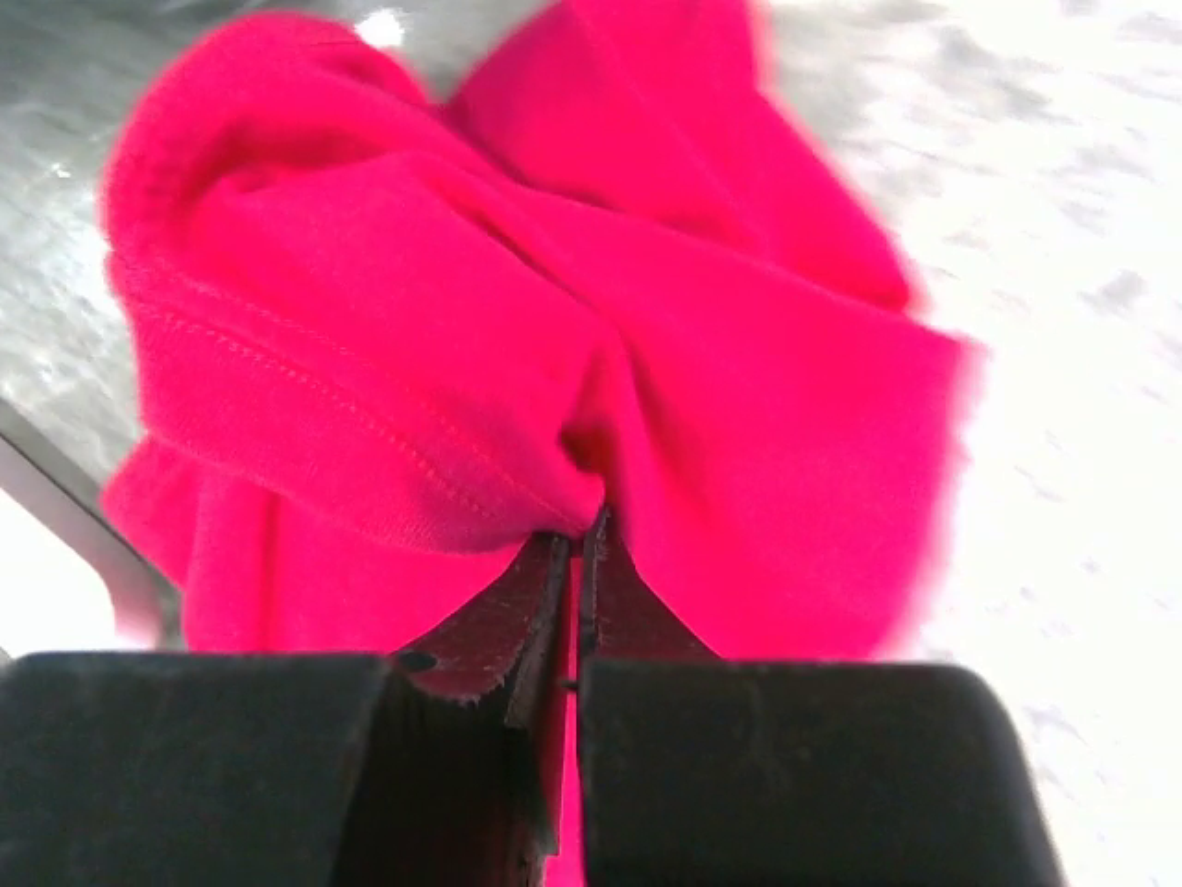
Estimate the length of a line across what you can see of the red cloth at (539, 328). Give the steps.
Real span ≈ 16.6 cm
Endpoints: (133, 328), (922, 328)
Span in pixels = 922 - 133 = 789 px
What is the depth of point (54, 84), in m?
0.173
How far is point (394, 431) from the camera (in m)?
0.129
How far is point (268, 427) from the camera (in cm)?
13.1
